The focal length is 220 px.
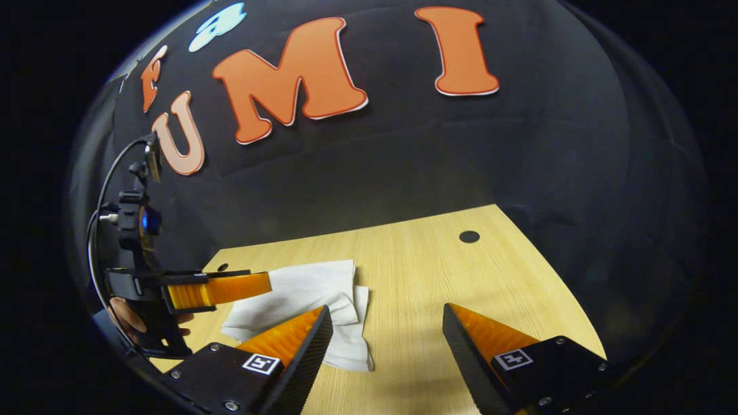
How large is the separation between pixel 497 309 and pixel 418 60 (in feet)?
1.90

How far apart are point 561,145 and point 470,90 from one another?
1.086 ft

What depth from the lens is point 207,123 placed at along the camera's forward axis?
450mm

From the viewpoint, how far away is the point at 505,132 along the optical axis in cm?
43.5

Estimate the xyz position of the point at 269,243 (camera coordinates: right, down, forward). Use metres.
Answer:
(-0.360, 0.142, 0.721)

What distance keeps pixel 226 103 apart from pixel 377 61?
399 millimetres

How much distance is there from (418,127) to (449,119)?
2.99 inches

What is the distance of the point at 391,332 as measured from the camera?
319 mm

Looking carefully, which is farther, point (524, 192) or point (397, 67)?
point (524, 192)

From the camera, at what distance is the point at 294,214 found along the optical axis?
63.7 centimetres

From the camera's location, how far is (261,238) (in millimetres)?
707

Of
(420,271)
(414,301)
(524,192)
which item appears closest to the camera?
(414,301)

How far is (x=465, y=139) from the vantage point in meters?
0.46

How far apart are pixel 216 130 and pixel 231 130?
5.9 cm

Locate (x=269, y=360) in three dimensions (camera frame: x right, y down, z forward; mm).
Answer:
(-46, 76, 66)

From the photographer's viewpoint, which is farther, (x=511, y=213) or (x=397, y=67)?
(x=511, y=213)

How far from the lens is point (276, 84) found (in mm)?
400

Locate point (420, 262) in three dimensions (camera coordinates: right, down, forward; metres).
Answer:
(0.116, 0.142, 0.466)

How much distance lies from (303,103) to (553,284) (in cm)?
68.1

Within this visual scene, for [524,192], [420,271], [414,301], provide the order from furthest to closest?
[524,192]
[420,271]
[414,301]

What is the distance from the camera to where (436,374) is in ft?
0.72

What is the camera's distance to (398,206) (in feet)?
1.96

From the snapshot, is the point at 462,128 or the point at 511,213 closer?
the point at 462,128
